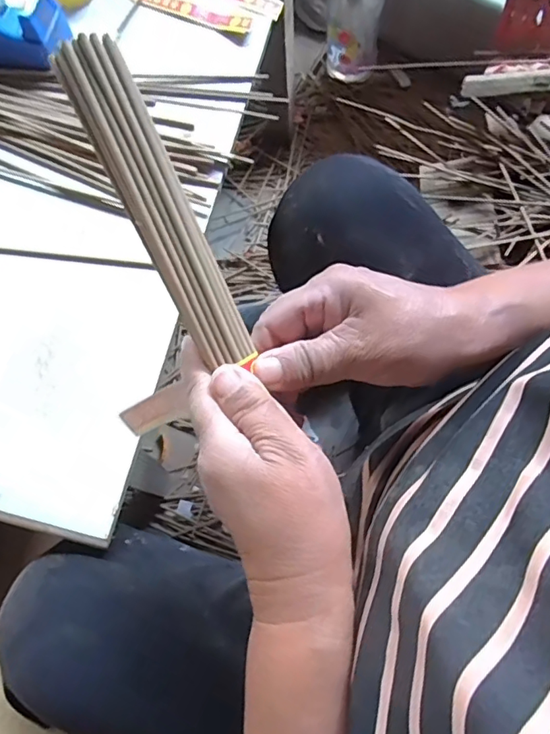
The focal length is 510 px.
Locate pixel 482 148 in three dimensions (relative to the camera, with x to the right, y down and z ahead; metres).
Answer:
(0.250, -0.261, 0.641)

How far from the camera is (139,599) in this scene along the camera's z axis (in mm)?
357

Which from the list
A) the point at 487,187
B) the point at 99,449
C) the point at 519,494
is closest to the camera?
the point at 519,494

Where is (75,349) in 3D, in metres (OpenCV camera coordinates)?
(-0.159, -0.012, 0.408)

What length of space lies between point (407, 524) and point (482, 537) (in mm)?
29

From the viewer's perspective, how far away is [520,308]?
0.254 meters

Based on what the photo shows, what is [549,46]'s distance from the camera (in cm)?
65.6

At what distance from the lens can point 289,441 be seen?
218 mm

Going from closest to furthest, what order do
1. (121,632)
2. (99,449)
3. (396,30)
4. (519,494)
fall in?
(519,494) < (121,632) < (99,449) < (396,30)

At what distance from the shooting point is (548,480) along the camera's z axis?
192 millimetres

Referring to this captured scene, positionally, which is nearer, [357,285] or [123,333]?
[357,285]

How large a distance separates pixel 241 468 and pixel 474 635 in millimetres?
104

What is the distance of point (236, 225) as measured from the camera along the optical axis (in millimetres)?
927

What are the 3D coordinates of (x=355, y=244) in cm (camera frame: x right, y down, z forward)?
(6.4, -9.7, 42.1)

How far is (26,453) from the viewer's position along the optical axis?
1.281 feet

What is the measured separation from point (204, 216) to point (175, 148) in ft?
0.213

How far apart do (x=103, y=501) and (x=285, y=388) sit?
0.208m

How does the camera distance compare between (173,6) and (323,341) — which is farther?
(173,6)

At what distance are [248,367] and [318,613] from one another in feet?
0.365

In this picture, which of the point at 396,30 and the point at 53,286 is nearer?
the point at 53,286

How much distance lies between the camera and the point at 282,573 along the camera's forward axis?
20.5 centimetres

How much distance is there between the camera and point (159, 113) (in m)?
0.467

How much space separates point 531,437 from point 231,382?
0.128 m
